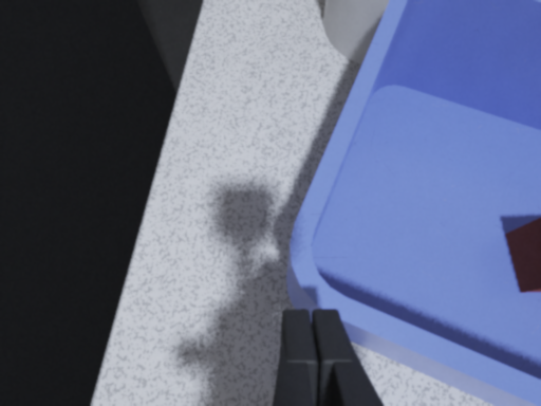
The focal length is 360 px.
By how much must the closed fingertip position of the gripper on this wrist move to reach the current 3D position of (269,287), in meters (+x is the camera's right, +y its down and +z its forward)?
(-0.011, 0.011, 0.109)

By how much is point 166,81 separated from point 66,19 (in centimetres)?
41.1

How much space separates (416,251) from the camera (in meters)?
0.21

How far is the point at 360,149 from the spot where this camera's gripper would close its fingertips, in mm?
160

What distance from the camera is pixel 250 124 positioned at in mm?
246

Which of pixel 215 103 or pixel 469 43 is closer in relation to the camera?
pixel 469 43

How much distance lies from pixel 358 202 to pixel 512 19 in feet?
0.39

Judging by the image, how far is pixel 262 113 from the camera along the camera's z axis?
0.816ft

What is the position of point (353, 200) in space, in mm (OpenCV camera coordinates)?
(51, -2, 222)

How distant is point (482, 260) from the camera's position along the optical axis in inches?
8.15

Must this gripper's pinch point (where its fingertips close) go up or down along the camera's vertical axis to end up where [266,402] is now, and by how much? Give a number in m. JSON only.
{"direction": "down", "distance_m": 0.066}

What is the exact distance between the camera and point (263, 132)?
0.24m

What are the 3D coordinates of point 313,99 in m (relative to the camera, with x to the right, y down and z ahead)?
(0.030, -0.071, 0.251)

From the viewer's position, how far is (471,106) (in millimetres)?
241

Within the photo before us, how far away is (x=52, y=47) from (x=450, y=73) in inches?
21.55

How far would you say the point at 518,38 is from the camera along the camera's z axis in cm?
18.8

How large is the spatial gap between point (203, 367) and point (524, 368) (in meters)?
0.17

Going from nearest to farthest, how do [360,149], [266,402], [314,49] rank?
[266,402], [360,149], [314,49]

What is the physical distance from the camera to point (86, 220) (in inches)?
26.41

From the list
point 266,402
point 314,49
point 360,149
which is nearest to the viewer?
point 266,402

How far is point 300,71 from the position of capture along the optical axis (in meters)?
0.26

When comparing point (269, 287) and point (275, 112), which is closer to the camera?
point (269, 287)

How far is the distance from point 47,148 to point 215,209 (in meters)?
0.45

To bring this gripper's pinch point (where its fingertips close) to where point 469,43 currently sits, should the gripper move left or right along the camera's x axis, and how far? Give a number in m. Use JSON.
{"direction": "right", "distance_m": 0.100}

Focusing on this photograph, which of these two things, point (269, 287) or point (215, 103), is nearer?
point (269, 287)

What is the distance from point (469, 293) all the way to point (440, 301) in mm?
17

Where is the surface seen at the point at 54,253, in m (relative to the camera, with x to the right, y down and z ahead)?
(-0.353, 0.082, 0.593)
